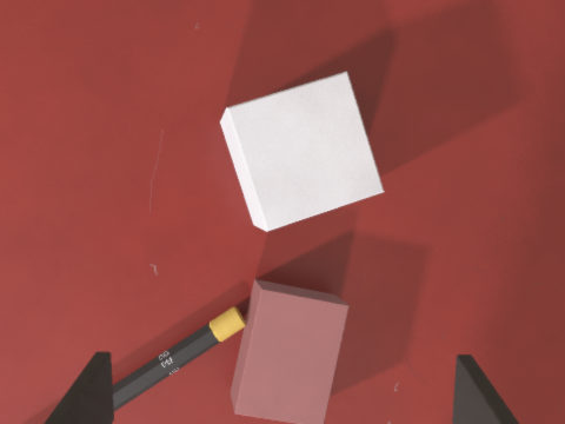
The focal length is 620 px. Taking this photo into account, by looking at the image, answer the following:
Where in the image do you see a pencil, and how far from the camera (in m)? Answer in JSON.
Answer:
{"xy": [177, 357], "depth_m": 0.263}

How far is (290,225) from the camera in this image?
27.8 cm

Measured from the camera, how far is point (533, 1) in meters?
0.293

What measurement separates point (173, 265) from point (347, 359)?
9.1cm

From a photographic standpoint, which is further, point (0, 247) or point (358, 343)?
point (358, 343)

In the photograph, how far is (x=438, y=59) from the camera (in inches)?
11.28

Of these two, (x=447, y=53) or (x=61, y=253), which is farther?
(x=447, y=53)

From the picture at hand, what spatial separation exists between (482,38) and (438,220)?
0.289 feet

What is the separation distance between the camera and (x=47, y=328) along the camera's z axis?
26.4 cm

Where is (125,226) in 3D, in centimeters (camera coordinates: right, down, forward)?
(-6.8, 0.6, 26.8)

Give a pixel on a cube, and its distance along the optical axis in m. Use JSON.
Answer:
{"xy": [300, 152], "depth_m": 0.230}

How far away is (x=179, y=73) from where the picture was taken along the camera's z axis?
0.269 meters

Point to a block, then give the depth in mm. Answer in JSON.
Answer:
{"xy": [288, 353], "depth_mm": 252}

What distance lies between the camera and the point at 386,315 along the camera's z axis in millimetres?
287

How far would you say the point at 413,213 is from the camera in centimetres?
28.7

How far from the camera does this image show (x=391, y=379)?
11.34 inches

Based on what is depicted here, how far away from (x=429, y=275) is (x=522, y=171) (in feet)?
0.221

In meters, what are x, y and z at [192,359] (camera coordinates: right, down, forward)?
(-0.039, 0.064, 0.268)

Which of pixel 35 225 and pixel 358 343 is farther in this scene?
pixel 358 343

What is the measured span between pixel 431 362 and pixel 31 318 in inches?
7.11
